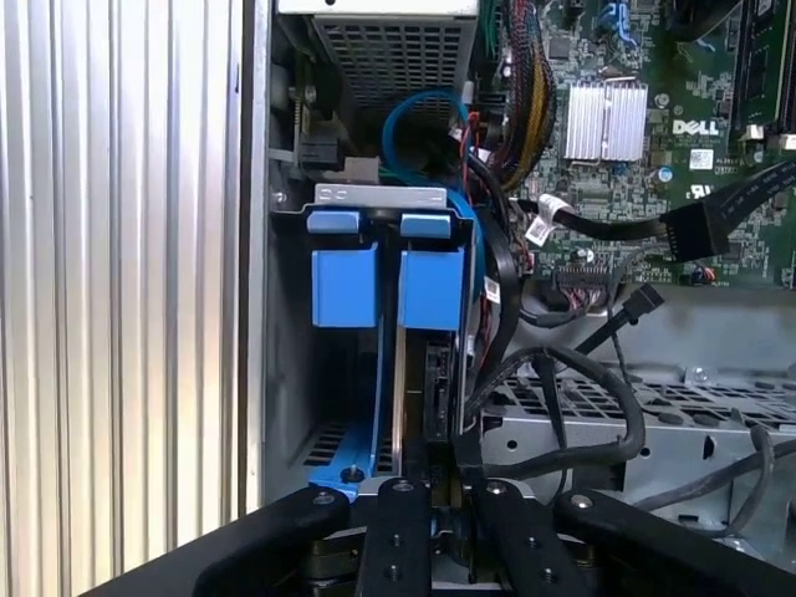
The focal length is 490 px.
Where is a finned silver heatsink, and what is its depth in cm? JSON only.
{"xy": [606, 118], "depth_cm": 27.8}
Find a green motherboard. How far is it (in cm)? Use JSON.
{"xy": [694, 154], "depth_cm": 28.3}
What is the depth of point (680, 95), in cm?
28.1
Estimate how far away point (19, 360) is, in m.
0.339
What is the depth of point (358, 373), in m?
0.314
